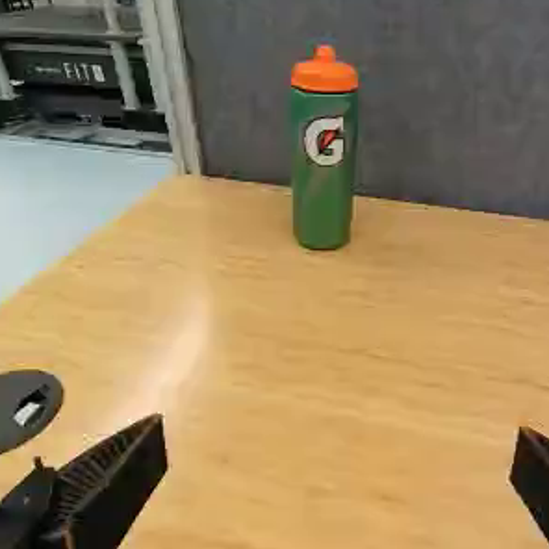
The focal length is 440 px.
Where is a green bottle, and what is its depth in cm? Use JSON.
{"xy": [323, 82], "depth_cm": 44.9}
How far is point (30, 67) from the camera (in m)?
2.617
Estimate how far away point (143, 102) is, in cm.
262.8
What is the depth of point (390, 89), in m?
0.626
